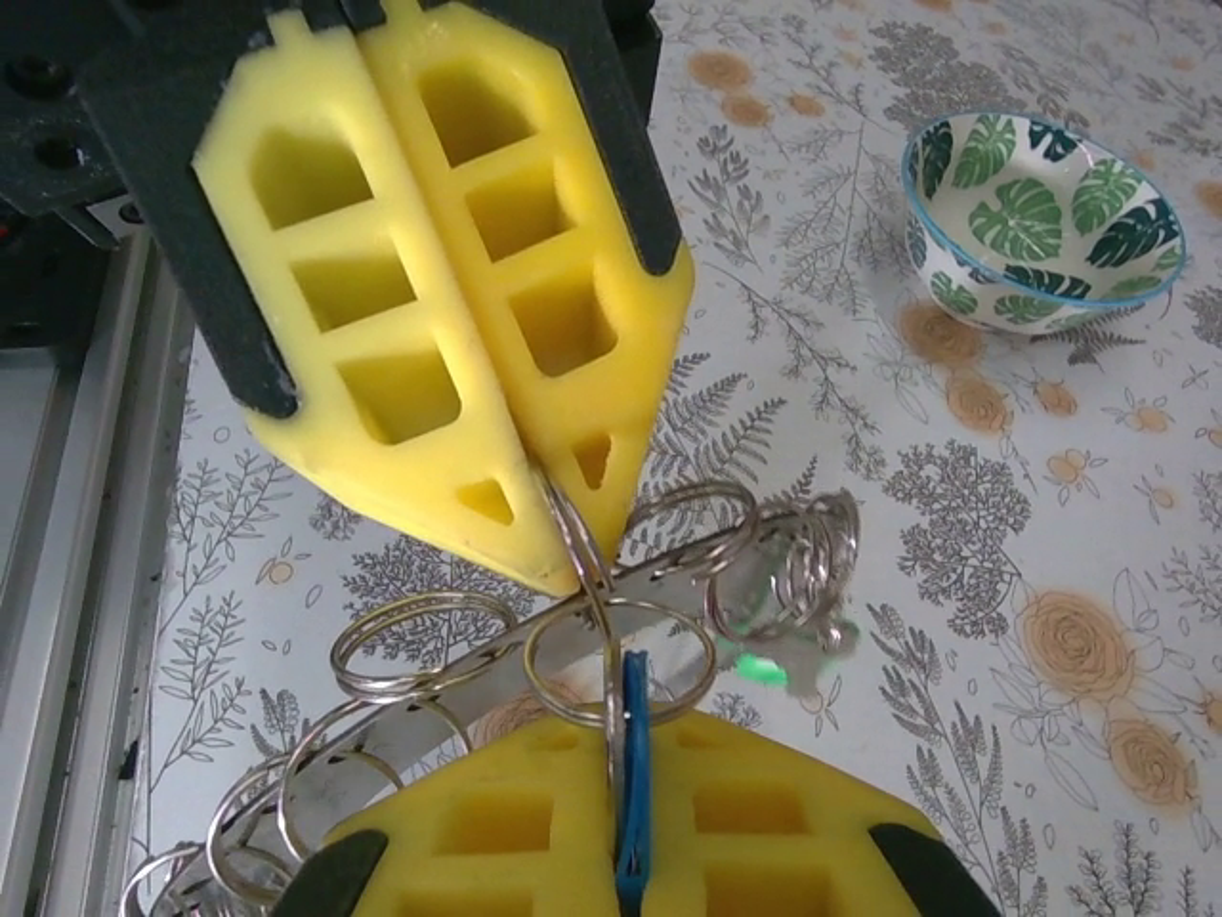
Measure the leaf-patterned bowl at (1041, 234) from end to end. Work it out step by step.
Real size ≈ 12.0 cm
Endpoints: (907, 223), (1179, 223)
Apparent size = 1179 - 907 = 272 px
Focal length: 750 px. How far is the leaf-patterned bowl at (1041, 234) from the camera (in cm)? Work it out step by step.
Depth = focal length · real size / apparent size = 750 · 12.0 / 272 = 33.1 cm
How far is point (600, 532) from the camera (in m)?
0.09
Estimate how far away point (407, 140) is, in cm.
7.6
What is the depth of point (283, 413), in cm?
7.5
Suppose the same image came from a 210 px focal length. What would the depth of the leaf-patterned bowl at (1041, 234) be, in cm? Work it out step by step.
Depth = focal length · real size / apparent size = 210 · 12.0 / 272 = 9.3 cm
